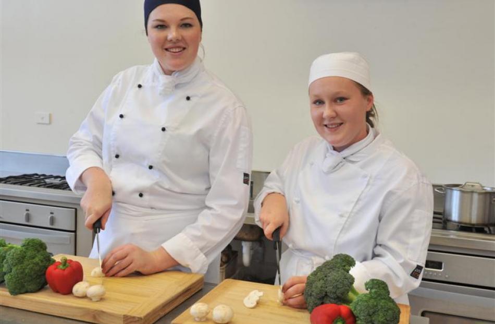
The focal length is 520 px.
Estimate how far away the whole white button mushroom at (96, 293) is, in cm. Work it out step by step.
Edges: (85, 292), (105, 292)
Actual size ≈ 4.0 cm
Size in pixels = 105 - 85 = 20 px
Distance = focal length * actual size / size in pixels = 520 * 4.0 / 20 = 104.0 cm
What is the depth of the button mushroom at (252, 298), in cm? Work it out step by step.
Edges: (258, 290), (246, 307)
Actual size ≈ 4.5 cm
Size in pixels = sqrt((258 - 246)^2 + (307 - 290)^2) = 21 px
Distance = focal length * actual size / size in pixels = 520 * 4.5 / 21 = 111.4 cm
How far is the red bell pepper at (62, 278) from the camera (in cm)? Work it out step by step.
Edges: (64, 256), (64, 294)
Actual size ≈ 8.2 cm
Size in pixels = 294 - 256 = 38 px
Distance = focal length * actual size / size in pixels = 520 * 8.2 / 38 = 112.2 cm
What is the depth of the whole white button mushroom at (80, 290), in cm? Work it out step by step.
Edges: (72, 288), (88, 288)
Actual size ≈ 3.3 cm
Size in pixels = 88 - 72 = 16 px
Distance = focal length * actual size / size in pixels = 520 * 3.3 / 16 = 107.2 cm
